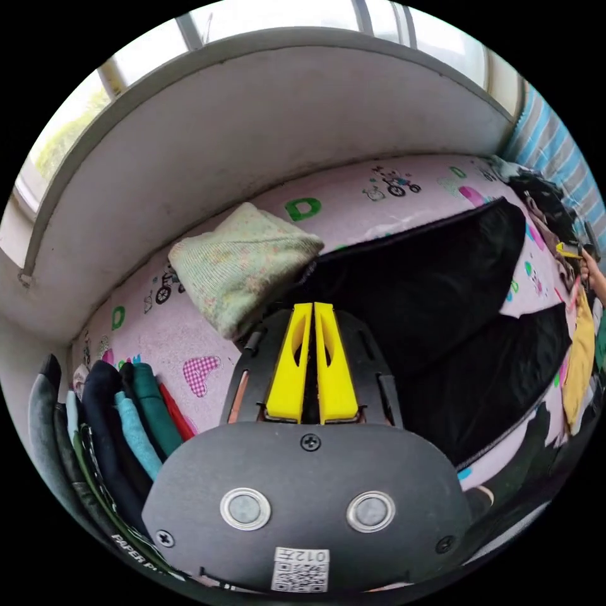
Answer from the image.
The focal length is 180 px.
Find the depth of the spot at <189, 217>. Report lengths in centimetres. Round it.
51 cm.
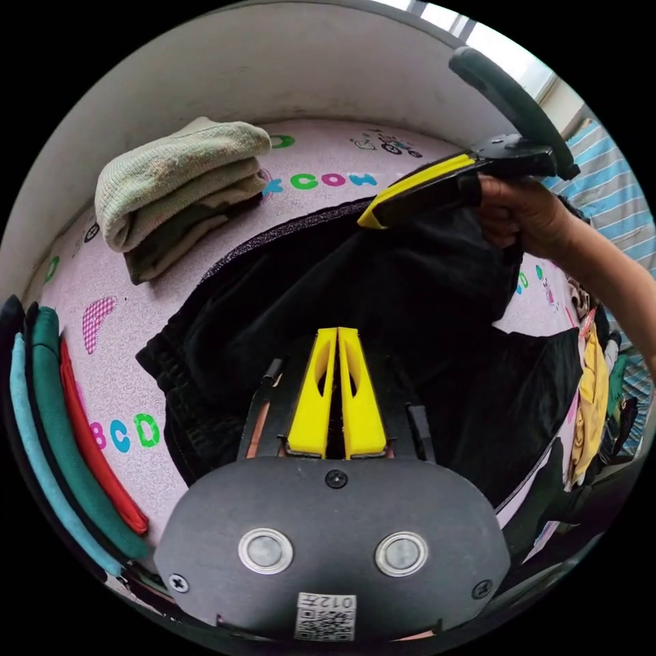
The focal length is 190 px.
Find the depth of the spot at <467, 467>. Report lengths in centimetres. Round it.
21 cm.
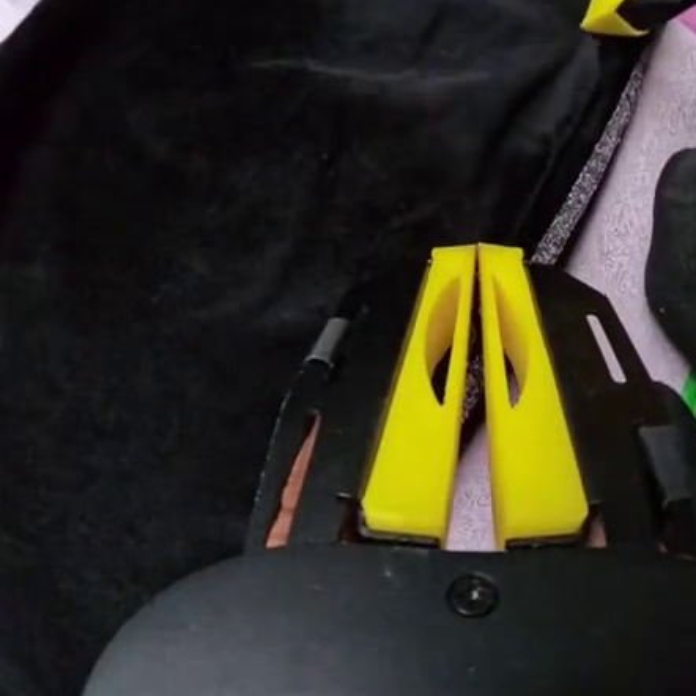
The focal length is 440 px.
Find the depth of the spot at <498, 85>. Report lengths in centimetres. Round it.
19 cm.
